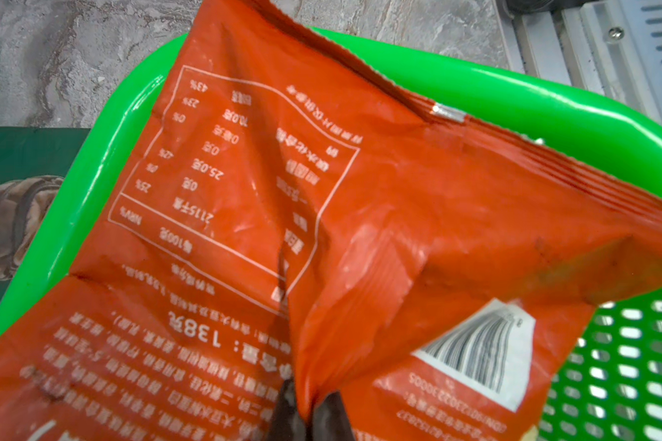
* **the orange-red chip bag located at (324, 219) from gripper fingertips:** 4.5 centimeters
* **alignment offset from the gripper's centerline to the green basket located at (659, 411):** right by 12.6 centimeters / down by 2.9 centimeters
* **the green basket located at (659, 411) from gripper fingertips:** 13.0 centimeters
